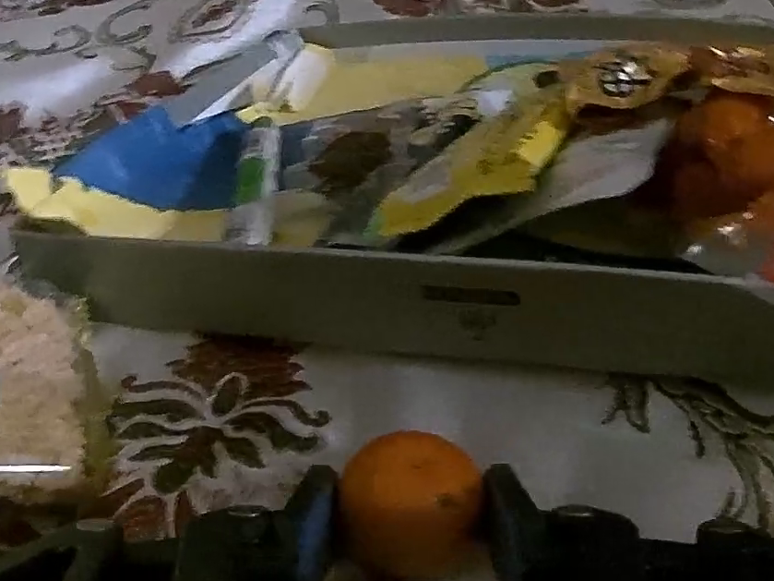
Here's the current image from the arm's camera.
If a background remover erased everything farther away than the nearer of the small orange @ column 410, row 490 and the yellow packet @ column 496, row 162, would the small orange @ column 410, row 490 survive? Format: JSON -> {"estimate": "yes"}
Suppose a depth-based mist overlay is applied to the picture. Which of the small orange @ column 410, row 490 or the yellow packet @ column 496, row 162 would be hidden less by the mist? Format: JSON -> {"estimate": "the small orange"}
